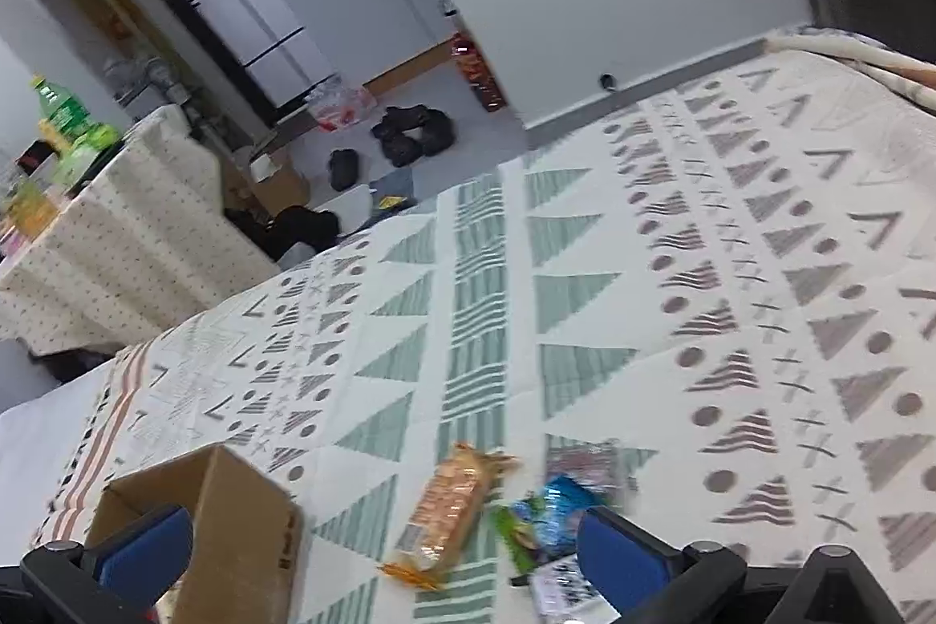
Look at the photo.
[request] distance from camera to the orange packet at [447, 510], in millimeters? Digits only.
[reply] 358
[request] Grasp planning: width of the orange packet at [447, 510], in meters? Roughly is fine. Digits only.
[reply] 0.04
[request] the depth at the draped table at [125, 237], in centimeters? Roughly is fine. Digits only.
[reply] 100
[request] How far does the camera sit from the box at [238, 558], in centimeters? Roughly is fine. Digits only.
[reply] 37
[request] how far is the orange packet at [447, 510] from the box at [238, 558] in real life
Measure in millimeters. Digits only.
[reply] 139
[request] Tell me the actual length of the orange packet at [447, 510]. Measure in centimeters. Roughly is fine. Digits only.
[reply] 10
